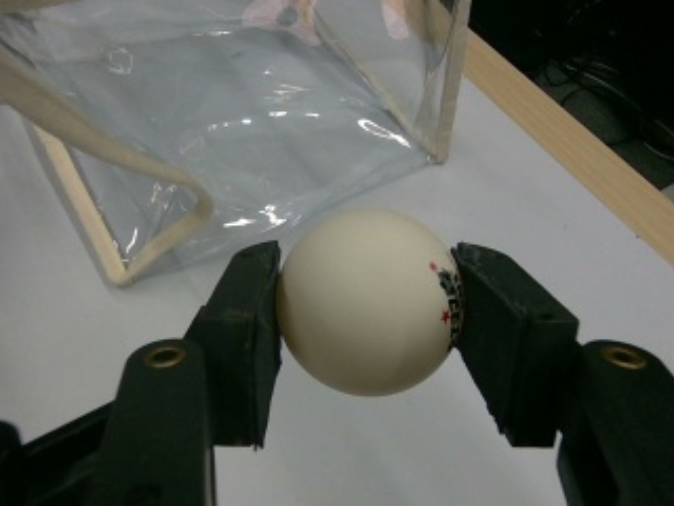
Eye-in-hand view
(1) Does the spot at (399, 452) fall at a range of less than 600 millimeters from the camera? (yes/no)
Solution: Yes
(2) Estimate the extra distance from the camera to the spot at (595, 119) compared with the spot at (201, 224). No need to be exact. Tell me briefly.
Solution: Something like 1261 millimeters.
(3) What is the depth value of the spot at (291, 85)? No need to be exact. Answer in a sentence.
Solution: I'd estimate 369 millimeters.
